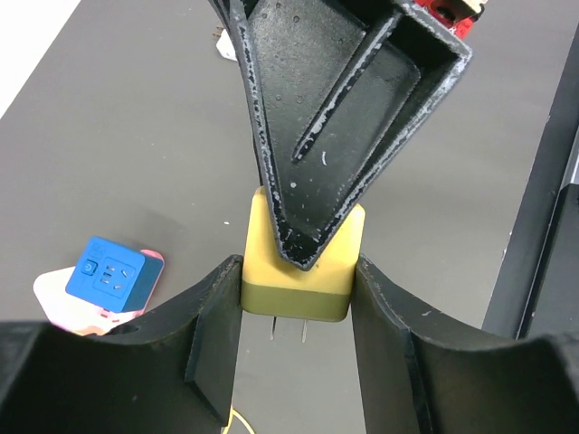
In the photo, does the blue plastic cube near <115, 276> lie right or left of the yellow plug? Left.
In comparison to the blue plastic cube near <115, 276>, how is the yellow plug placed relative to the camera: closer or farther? Closer.
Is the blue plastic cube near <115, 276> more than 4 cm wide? Yes.
